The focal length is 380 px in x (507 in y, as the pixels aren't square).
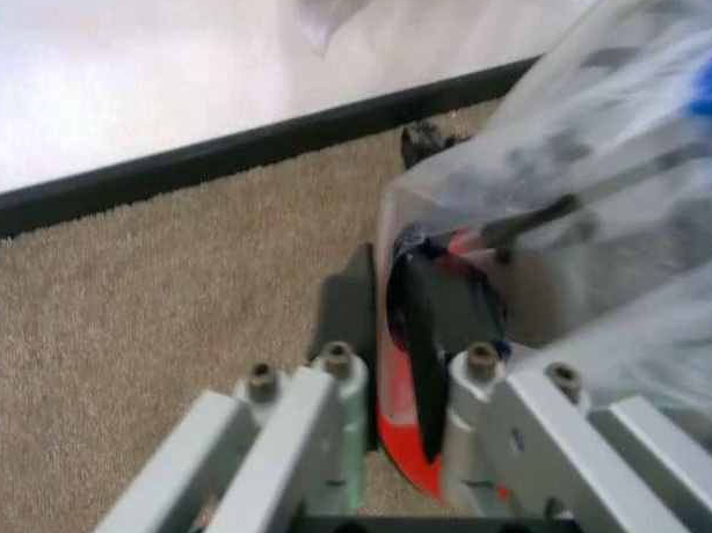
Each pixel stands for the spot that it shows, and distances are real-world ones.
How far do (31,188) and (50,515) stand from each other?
0.237 metres

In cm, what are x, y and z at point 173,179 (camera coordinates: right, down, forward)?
(-21.4, -7.7, 43.9)

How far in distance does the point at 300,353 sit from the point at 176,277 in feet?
0.509

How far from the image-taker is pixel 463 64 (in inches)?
19.87

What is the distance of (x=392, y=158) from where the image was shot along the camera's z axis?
527mm

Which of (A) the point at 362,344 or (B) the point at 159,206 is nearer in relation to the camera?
(A) the point at 362,344

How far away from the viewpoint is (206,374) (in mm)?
400

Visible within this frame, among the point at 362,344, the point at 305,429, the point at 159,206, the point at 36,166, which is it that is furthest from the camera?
the point at 159,206

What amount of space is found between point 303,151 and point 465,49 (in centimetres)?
23.1

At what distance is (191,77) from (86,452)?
289mm

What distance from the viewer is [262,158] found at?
47.2cm

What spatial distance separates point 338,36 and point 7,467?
44.1 centimetres

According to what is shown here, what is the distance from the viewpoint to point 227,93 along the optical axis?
387 millimetres

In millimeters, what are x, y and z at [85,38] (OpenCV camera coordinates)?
(-213, -134, 294)

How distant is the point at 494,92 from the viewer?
0.574 m

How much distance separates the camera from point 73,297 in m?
0.399

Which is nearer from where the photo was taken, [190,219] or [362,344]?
[362,344]

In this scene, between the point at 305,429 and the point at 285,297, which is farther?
the point at 285,297

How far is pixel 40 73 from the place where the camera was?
30.0 centimetres

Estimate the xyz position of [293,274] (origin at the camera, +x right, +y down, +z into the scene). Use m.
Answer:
(-0.074, 0.007, 0.453)

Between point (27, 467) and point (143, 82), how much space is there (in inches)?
11.38

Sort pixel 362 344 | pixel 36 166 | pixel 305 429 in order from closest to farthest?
pixel 305 429 < pixel 362 344 < pixel 36 166

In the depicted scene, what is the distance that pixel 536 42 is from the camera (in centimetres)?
53.0
